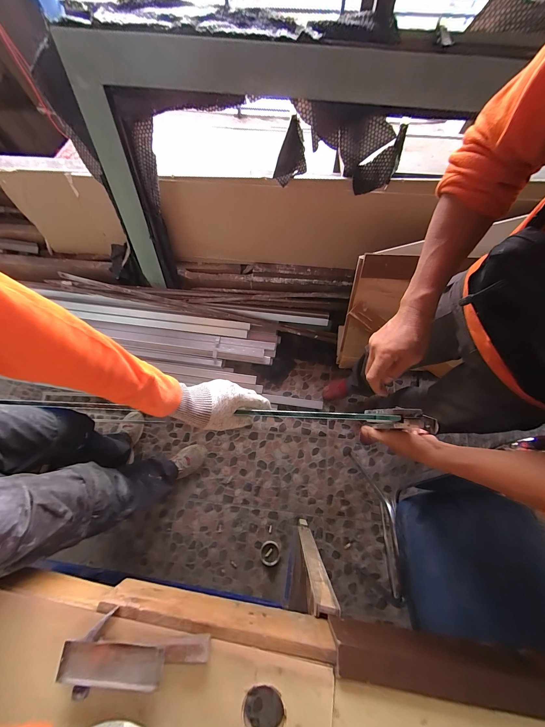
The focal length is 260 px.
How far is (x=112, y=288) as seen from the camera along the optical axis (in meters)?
1.276

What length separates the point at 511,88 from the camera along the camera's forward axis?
281mm

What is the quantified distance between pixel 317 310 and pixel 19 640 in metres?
1.327

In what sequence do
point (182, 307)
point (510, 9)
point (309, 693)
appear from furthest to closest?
point (182, 307)
point (510, 9)
point (309, 693)

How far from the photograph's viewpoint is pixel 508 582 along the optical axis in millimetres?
615

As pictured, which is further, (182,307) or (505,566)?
(182,307)

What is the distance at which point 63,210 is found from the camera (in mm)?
1267

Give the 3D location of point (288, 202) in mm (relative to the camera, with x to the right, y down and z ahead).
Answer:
(70, -688, 1099)

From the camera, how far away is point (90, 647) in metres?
0.409

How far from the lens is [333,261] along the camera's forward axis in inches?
50.79

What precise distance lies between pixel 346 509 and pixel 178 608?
0.886 metres

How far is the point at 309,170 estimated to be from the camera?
102.0cm

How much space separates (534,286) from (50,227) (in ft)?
6.312

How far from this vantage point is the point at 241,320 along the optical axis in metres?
1.293

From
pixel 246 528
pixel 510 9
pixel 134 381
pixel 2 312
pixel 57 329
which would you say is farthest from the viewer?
pixel 246 528

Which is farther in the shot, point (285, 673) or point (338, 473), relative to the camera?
point (338, 473)

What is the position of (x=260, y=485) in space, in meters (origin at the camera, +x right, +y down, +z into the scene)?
(-0.055, 0.567, 1.191)

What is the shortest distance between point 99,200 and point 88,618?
1.474 m

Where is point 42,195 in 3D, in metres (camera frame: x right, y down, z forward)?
(-1.106, -0.806, 1.233)

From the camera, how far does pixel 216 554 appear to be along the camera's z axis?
43.16 inches

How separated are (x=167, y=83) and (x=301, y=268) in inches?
31.12

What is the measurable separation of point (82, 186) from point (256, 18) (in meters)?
0.928
